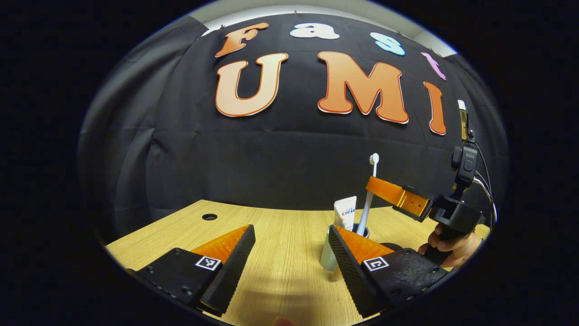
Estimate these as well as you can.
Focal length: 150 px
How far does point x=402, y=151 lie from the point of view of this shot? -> 45.9 centimeters from the camera.
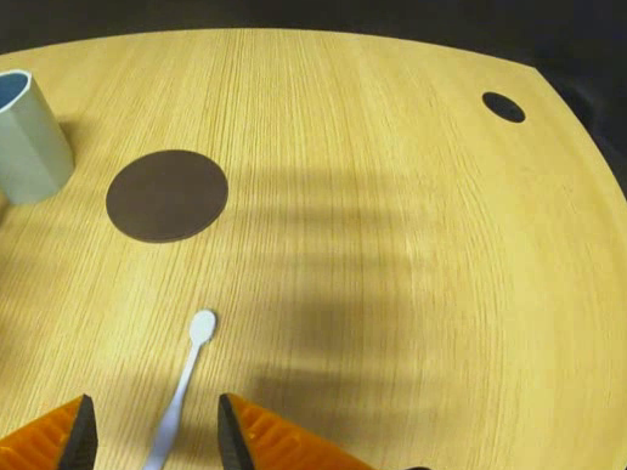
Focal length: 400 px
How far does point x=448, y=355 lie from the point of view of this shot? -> 22.9 centimeters from the camera.
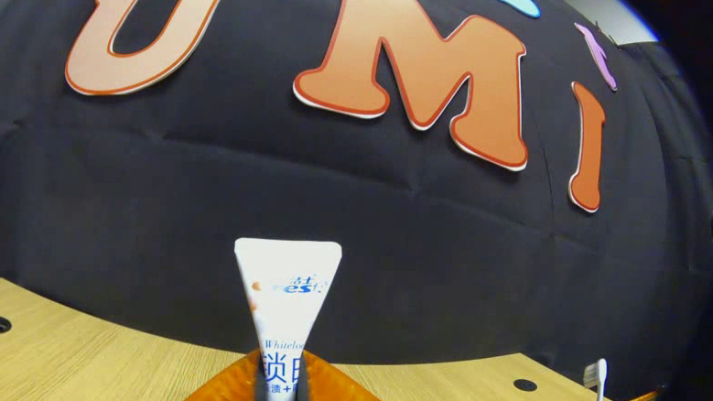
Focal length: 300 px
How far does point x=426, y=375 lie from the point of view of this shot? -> 42.6 centimeters from the camera.
